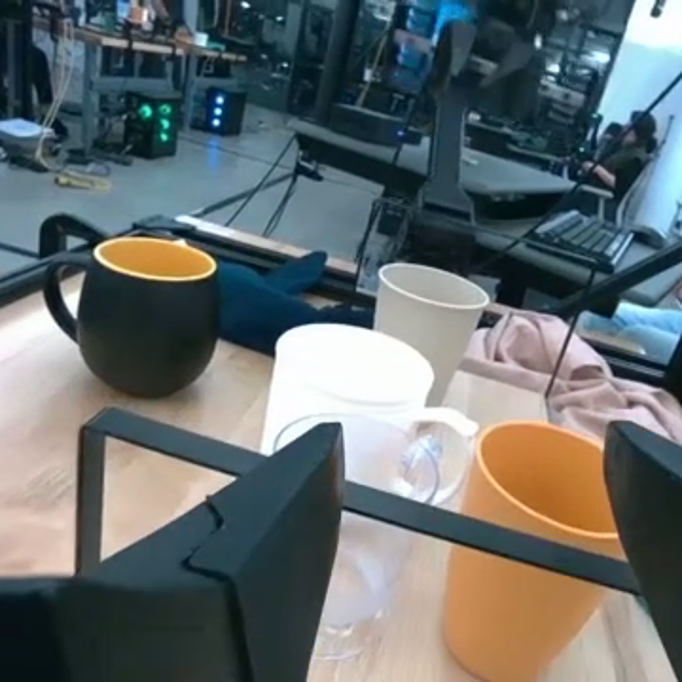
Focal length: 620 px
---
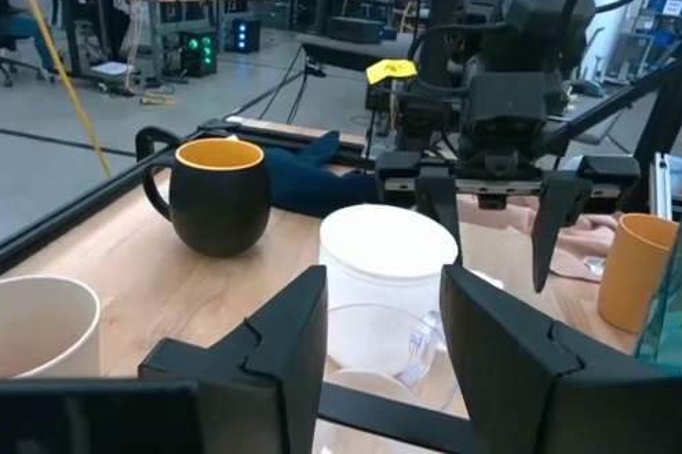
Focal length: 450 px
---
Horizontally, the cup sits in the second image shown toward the right.
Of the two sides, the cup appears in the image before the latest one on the right.
